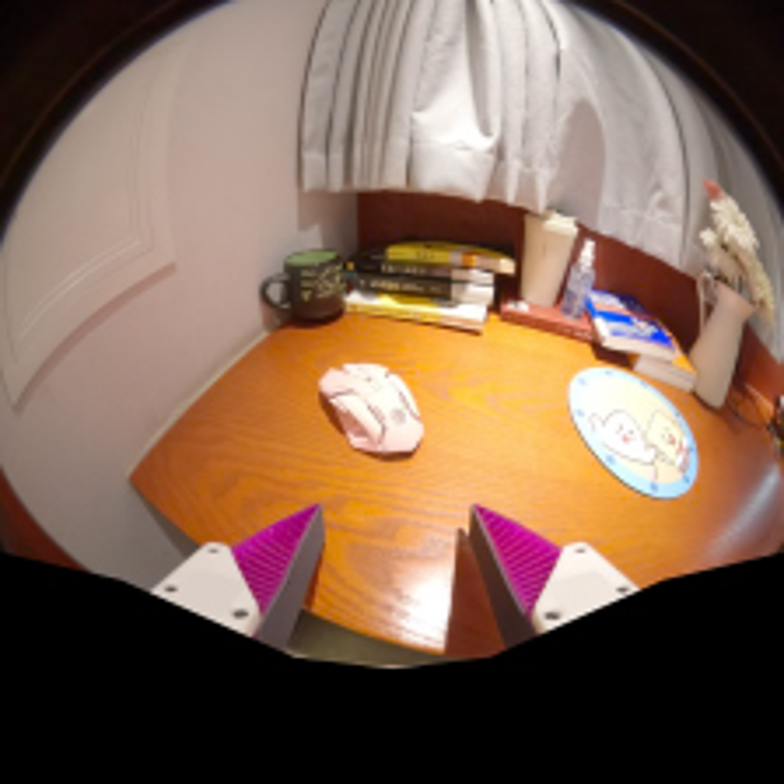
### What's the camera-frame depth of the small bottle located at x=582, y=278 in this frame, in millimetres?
375 millimetres

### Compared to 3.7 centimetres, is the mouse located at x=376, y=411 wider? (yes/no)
yes

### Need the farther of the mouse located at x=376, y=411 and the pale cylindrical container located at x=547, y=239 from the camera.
the pale cylindrical container

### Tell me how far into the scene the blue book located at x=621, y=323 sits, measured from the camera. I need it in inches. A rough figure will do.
15 inches

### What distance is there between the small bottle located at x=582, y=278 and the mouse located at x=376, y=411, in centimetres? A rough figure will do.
38 centimetres

